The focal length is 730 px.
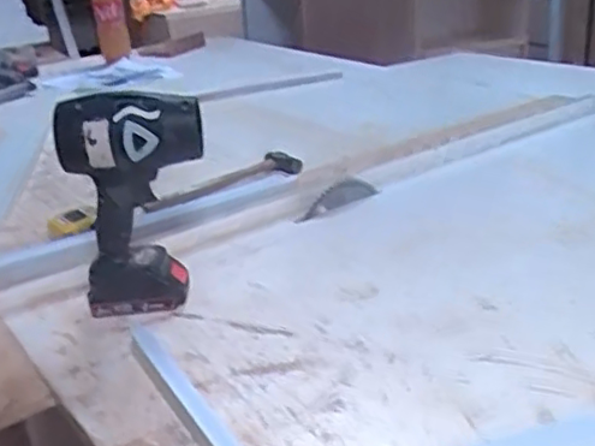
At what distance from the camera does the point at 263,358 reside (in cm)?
76.7

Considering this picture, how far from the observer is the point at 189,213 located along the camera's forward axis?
112.4 cm

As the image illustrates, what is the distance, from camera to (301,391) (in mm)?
711

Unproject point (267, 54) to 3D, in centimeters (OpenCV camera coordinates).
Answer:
(-9.4, -53.3, 232.0)

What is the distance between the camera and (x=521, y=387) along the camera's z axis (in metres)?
0.688

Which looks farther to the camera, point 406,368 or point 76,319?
point 76,319

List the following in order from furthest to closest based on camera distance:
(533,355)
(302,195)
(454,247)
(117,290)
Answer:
(302,195)
(454,247)
(117,290)
(533,355)

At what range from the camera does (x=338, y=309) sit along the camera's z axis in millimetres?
852

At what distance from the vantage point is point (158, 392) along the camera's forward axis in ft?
2.359

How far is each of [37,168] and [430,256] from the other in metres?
0.824

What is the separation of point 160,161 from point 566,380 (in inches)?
18.83

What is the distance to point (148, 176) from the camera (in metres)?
0.822

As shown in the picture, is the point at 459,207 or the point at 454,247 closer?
the point at 454,247

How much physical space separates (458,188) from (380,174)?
136mm

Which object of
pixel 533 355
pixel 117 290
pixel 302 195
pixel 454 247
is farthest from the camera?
pixel 302 195

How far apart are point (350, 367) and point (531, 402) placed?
0.590 feet

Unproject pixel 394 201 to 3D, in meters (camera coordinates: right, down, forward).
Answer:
(0.155, -0.034, 1.157)

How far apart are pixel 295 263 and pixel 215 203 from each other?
237 millimetres

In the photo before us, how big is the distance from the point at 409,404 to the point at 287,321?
0.208 meters

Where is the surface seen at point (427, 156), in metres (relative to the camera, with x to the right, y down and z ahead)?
(0.224, -0.114, 1.250)

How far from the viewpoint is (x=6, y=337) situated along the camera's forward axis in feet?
2.769

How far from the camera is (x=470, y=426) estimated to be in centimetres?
63.9

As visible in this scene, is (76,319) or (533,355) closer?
(533,355)
